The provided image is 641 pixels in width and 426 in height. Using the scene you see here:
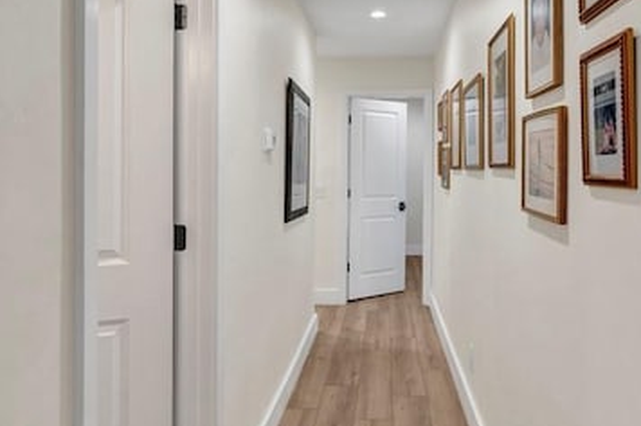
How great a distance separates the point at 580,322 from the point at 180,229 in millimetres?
1221

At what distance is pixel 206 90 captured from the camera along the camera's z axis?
1.80 metres

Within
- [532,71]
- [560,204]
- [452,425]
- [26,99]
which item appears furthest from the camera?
[452,425]

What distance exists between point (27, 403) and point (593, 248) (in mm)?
1113

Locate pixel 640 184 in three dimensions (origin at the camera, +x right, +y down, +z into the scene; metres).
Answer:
(0.58, -0.05, 0.96)

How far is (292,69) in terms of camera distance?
3382 mm

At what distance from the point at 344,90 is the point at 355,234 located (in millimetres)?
1466

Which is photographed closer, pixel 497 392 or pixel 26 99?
pixel 26 99

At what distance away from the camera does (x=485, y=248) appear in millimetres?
2516

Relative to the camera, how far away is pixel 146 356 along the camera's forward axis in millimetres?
1849

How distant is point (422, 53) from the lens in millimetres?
5310

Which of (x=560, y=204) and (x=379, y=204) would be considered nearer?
(x=560, y=204)

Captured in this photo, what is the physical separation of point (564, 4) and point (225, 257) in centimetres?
135

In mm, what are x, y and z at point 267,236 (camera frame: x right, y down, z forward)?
(-251, 104, 2737)

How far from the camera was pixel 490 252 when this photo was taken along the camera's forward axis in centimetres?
239

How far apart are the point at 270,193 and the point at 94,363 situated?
1.72m

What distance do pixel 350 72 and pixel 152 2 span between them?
397 cm

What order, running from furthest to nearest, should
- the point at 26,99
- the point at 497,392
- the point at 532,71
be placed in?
the point at 497,392
the point at 532,71
the point at 26,99

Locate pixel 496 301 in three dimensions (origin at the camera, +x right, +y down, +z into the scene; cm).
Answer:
(73, 36, 226)

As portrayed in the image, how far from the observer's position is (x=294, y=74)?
136 inches

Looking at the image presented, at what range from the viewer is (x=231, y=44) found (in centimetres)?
201

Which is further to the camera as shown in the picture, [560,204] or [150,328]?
[150,328]

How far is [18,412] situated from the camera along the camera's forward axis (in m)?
0.93
